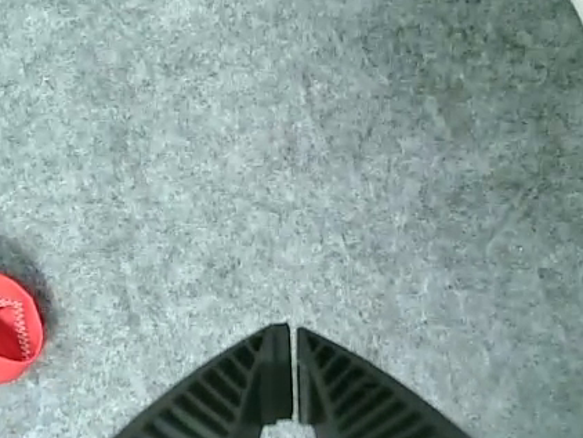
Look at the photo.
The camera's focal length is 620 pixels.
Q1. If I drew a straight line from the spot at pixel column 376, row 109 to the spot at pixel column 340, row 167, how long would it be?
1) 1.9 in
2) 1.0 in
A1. 2

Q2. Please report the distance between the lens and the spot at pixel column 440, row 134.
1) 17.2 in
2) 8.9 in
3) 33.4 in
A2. 2

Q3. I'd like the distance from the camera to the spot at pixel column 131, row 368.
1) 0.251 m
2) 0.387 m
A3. 1

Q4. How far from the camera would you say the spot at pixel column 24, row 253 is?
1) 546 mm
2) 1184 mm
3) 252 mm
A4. 3

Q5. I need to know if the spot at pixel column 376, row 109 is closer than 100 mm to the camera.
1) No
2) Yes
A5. 1

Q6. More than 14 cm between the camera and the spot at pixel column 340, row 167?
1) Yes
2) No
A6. 1

